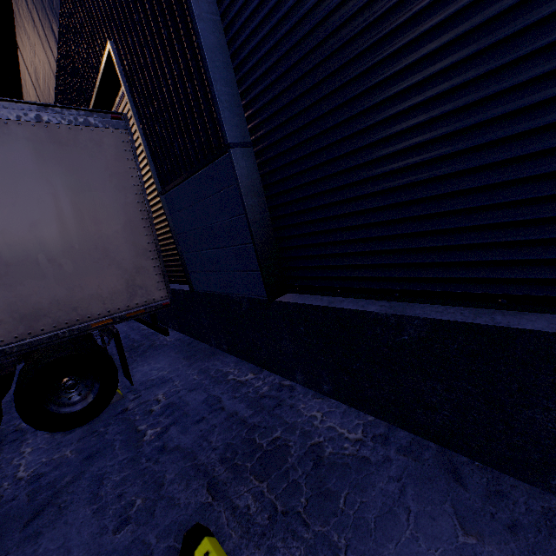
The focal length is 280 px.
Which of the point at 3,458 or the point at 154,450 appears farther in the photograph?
the point at 3,458

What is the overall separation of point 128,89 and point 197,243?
2.29 metres

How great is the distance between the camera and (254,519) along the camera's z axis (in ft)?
6.69

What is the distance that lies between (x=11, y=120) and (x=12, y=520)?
160 inches

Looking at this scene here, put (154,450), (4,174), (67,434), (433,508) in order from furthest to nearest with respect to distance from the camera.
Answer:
(67,434)
(4,174)
(154,450)
(433,508)

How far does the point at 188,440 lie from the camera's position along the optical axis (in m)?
3.00

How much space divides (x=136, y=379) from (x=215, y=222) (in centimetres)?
327

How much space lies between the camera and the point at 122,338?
7.33 m

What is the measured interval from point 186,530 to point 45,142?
4.32 meters

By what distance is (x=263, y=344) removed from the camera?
3350 mm

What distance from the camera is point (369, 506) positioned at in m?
1.98

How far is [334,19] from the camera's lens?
5.75 ft

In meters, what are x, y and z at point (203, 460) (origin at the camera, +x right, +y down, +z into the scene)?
(-0.72, 1.76, 2.68)

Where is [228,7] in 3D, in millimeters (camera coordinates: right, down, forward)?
(-412, -2272, 2334)

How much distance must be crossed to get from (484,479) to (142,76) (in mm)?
5198

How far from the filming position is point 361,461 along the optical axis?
2338 millimetres

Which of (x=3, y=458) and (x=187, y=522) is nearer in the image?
(x=187, y=522)

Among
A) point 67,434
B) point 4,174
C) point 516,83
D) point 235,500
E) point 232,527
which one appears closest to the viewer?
point 516,83

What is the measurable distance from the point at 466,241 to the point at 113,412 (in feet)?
15.0

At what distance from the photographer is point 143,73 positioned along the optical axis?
3.33 meters

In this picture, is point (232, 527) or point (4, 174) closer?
point (232, 527)

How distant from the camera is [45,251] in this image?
3393mm

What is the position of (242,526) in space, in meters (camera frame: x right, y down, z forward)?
(-0.25, 1.80, 2.01)
